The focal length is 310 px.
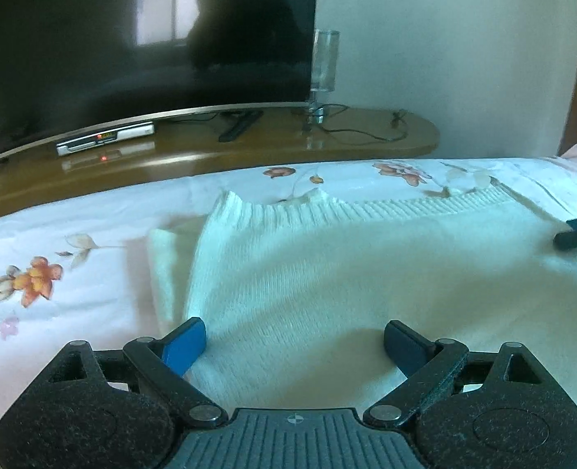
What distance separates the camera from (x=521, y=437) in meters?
0.039

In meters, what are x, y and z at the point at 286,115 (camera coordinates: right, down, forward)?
(-0.006, -0.329, 0.812)

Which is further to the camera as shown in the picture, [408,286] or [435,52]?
[435,52]

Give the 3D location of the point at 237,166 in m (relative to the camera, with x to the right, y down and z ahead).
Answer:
(-0.107, -0.143, 0.628)

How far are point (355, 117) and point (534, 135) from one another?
124.1 centimetres

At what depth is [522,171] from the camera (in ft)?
1.328

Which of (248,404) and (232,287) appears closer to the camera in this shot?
(248,404)

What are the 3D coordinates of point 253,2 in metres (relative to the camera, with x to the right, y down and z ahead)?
(-0.083, -0.527, 0.550)

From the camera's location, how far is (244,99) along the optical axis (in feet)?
2.256

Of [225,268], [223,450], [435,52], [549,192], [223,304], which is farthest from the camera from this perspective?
[435,52]

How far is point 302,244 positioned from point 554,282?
8.40 inches

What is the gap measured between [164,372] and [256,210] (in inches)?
6.94

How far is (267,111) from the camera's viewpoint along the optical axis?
2.721 feet

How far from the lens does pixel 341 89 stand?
3.197 feet

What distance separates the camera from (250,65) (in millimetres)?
641

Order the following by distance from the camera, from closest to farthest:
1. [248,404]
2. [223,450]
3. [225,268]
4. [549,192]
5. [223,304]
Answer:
[223,450]
[248,404]
[223,304]
[225,268]
[549,192]

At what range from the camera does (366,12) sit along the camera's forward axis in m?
0.829

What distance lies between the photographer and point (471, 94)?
42.31 inches

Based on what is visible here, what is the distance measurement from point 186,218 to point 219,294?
0.320ft

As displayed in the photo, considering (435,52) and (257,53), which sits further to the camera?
(435,52)

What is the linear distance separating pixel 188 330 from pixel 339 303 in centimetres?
8.4

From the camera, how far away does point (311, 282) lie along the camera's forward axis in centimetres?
17.8

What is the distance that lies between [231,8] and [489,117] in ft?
4.030
